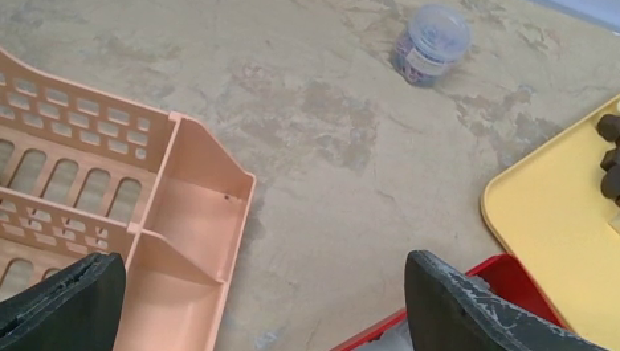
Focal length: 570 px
(1) Estimate the distance between the camera and pixel x=211, y=88.
Solution: 48.1 cm
(2) Compute the depth of pixel x=28, y=78 in camera coordinates.
Solution: 35.1 cm
(3) Tell me how far it is between pixel x=28, y=78 and pixel x=72, y=32.
Solution: 12.9 cm
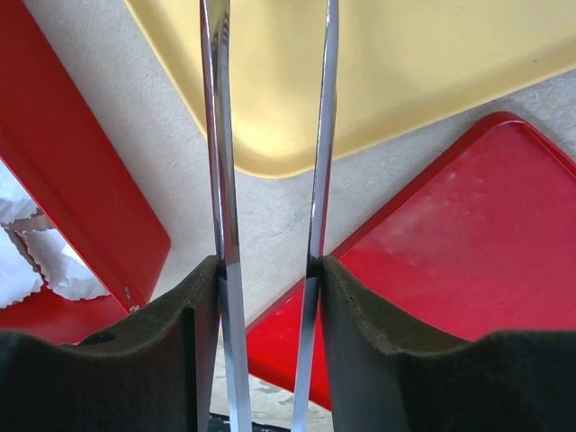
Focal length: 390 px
(4) Estimate the distance between the camera and pixel x=193, y=345.
Solution: 8.6 cm
(5) Compute the depth of pixel x=304, y=111 in camera coordinates.
Solution: 19.2 cm
(6) Tell me how far it is between pixel x=301, y=409 and pixel x=84, y=61.
Solution: 18.4 cm
